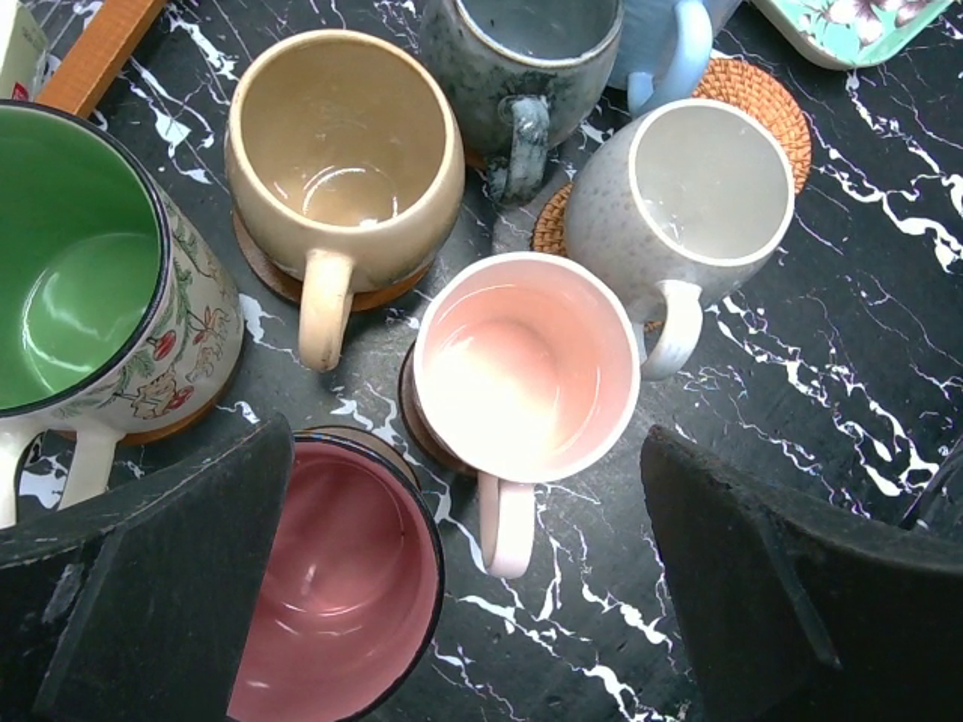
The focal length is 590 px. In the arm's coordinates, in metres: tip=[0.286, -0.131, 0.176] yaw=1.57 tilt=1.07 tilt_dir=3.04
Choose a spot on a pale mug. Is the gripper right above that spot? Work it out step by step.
Pale mug: pixel (680, 206)
Going straight down, the gripper lands at: (413, 458)
Offset right in the image ≈ 0.132 m
Offset up in the image ≈ 0.128 m
Image right, in the arm's axes = (cos(yaw), sin(yaw)) = (cos(1.57), sin(1.57)) = (0.001, 1.000)
Image up, in the arm's axes = (-sin(yaw), cos(yaw)) = (-1.000, 0.001)
Move = offset right · image right + offset up · image up = 0.132 · (0.001, 1.000) + 0.128 · (-1.000, 0.001) = (-0.128, 0.132) m
Target = tip + move = (0.286, -0.131) + (-0.128, 0.132) = (0.158, 0.001) m
Distance to move = √((-0.128)² + 0.132²) = 0.184 m
Lined up (within 0.02 m)? 0.184 ≥ 0.02, so no
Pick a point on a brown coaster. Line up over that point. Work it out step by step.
Brown coaster: pixel (286, 292)
Going straight down, the gripper lands at: (413, 458)
Offset right in the image ≈ -0.067 m
Offset up in the image ≈ 0.083 m
Image right, in the arm's axes = (cos(yaw), sin(yaw)) = (cos(1.57), sin(1.57)) = (0.001, 1.000)
Image up, in the arm's axes = (-sin(yaw), cos(yaw)) = (-1.000, 0.001)
Move = offset right · image right + offset up · image up = -0.067 · (0.001, 1.000) + 0.083 · (-1.000, 0.001) = (-0.083, -0.067) m
Target = tip + move = (0.286, -0.131) + (-0.083, -0.067) = (0.203, -0.198) m
Distance to move = √((-0.083)² + (-0.067)²) = 0.107 m
Lined up already (within 0.02 m)? 0.107 ≥ 0.02, so no
